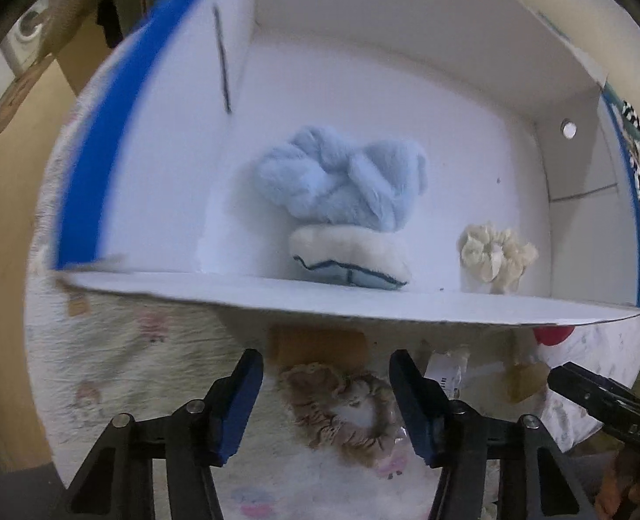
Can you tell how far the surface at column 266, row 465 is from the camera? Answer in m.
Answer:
Depth: 0.122 m.
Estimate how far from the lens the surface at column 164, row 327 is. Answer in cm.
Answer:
The surface at column 164, row 327 sits about 13.3 cm away.
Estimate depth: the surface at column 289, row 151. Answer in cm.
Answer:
I'd estimate 14.0 cm.
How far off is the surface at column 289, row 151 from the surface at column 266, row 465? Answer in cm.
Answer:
roughly 18.0 cm
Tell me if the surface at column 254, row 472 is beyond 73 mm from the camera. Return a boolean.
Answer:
True
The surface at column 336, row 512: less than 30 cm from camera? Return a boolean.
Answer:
True
